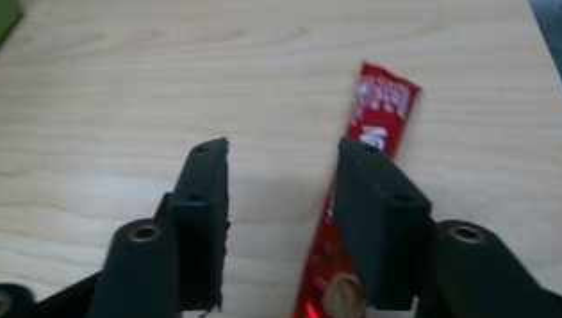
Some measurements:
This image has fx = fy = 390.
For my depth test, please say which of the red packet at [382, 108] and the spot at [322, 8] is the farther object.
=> Of the red packet at [382, 108] and the spot at [322, 8], the one sitting further away is the spot at [322, 8].
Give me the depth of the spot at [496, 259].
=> The image puts the spot at [496, 259] at a depth of 6.7 centimetres.
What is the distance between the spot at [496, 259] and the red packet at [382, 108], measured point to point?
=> The spot at [496, 259] and the red packet at [382, 108] sit about 10.5 centimetres from each other.
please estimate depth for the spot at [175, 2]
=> The spot at [175, 2] has a depth from the camera of 22.9 centimetres.
